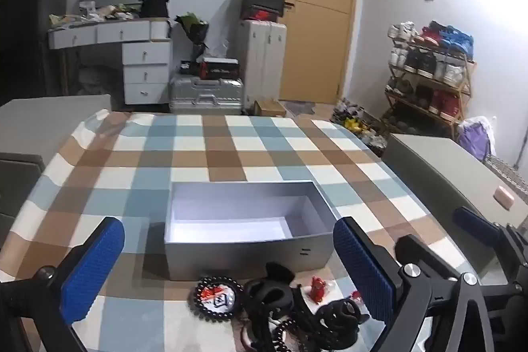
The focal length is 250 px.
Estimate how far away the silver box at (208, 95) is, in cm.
160.8
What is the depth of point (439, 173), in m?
0.379
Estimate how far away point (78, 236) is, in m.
0.261
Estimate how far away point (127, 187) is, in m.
0.363
